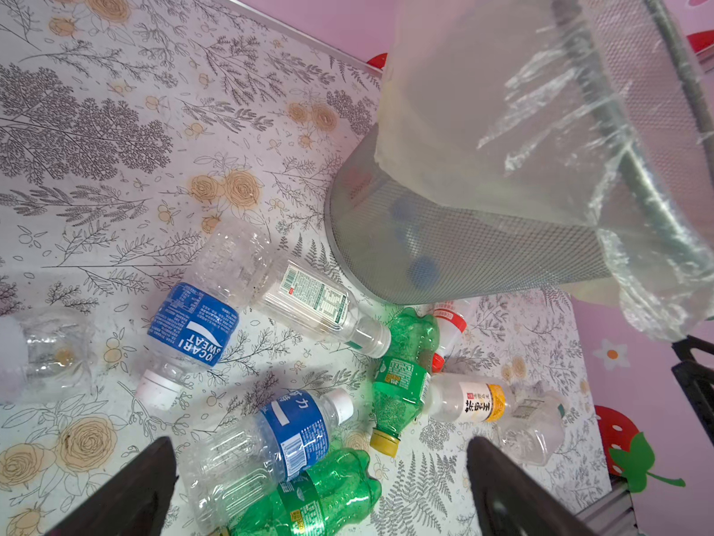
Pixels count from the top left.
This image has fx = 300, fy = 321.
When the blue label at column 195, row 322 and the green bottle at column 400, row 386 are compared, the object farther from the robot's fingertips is the green bottle.
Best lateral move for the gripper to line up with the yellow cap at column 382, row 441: right.
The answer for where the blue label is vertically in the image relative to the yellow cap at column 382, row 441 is up.
